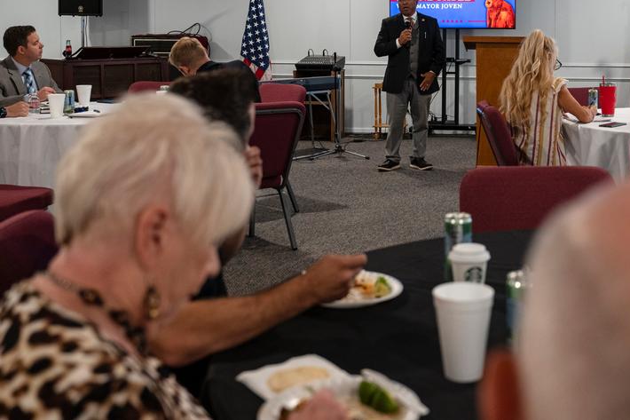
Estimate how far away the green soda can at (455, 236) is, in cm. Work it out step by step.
Endpoints: (452, 212), (452, 280)
Physical size: about 13.7 cm
Size in pixels = 280 - 212 = 68 px
Focal length: about 820 px
Distance = focal length * physical size / size in pixels = 820 * 13.7 / 68 = 165.2 cm
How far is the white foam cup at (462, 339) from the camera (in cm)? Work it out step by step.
Endpoints: (463, 282), (463, 383)
Physical size: about 15.7 cm
Size in pixels = 383 - 282 = 101 px
Distance = focal length * physical size / size in pixels = 820 * 15.7 / 101 = 127.5 cm
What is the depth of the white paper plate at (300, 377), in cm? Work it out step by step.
Endpoints: (236, 379), (350, 375)
Physical size: about 18.2 cm
Size in pixels = sqrt((350 - 236)^2 + (379 - 375)^2) = 114 px
Distance = focal length * physical size / size in pixels = 820 * 18.2 / 114 = 130.9 cm
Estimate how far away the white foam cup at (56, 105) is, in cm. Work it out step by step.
Endpoints: (56, 93), (56, 118)
Physical size: about 14.0 cm
Size in pixels = 118 - 93 = 25 px
Distance = focal length * physical size / size in pixels = 820 * 14.0 / 25 = 459.2 cm
